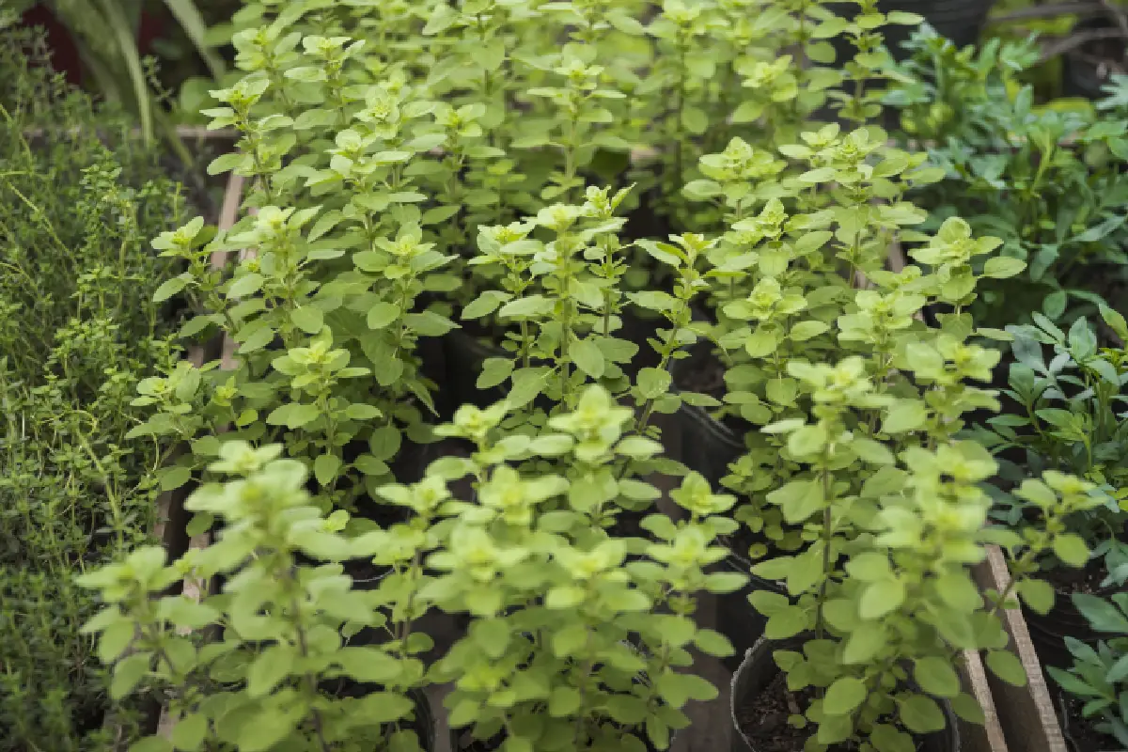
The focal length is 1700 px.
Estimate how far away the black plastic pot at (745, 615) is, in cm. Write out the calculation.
Edge pixels: (773, 580), (729, 668)
Real span ≈ 6.2 cm
Span in pixels = √((773 - 729)² + (668 - 580)²) = 98 px
Distance from the camera = focal length · real span / span in pixels = 1700 · 6.2 / 98 = 107.6 cm
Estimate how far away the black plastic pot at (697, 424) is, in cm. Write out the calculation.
Edge pixels: (701, 342), (716, 487)
Real span ≈ 9.7 cm
Span in pixels = √((716 - 701)² + (487 - 342)²) = 146 px
Distance from the camera = focal length · real span / span in pixels = 1700 · 9.7 / 146 = 112.9 cm
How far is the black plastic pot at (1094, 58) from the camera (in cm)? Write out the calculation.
Edge pixels: (1094, 18), (1094, 98)
Real span ≈ 8.9 cm
Span in pixels = 98 - 18 = 80 px
Distance from the camera = focal length · real span / span in pixels = 1700 · 8.9 / 80 = 189.1 cm
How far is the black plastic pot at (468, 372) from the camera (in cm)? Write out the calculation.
Edge pixels: (456, 329), (456, 408)
Real span ≈ 5.6 cm
Span in pixels = 408 - 329 = 79 px
Distance from the camera = focal length · real span / span in pixels = 1700 · 5.6 / 79 = 120.5 cm
